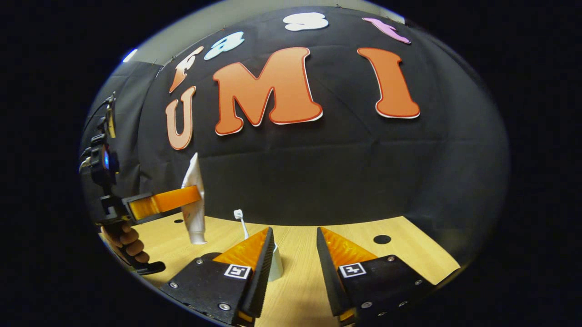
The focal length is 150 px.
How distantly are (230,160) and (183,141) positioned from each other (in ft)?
1.072

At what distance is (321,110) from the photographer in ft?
1.234

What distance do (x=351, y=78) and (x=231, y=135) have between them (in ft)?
1.485

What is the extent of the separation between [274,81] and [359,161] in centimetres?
38.1

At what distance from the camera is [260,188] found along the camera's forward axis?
1.667 feet

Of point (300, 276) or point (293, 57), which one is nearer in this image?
point (300, 276)

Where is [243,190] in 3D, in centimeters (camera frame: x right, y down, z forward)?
(-18.4, 9.9, 53.1)

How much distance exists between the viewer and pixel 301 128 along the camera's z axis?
41.3 centimetres

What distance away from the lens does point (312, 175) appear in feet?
1.461

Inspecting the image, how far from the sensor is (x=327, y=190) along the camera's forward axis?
1.462 feet

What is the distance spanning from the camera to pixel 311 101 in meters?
0.377

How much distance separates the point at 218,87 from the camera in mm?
445

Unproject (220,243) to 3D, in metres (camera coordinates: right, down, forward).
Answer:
(-0.255, 0.311, 0.413)

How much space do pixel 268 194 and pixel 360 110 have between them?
0.435 metres

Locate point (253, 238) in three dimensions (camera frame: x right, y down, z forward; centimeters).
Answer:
(-3.5, 7.6, 11.8)

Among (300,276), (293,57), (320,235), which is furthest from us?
(293,57)

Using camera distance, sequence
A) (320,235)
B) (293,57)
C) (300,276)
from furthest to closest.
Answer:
(293,57)
(300,276)
(320,235)

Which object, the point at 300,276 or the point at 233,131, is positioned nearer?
the point at 300,276

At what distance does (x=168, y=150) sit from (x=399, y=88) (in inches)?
44.41

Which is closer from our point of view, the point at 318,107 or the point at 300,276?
the point at 300,276

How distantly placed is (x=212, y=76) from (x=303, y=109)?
456 millimetres

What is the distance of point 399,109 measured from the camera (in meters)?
0.311

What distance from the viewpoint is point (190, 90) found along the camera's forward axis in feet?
1.581
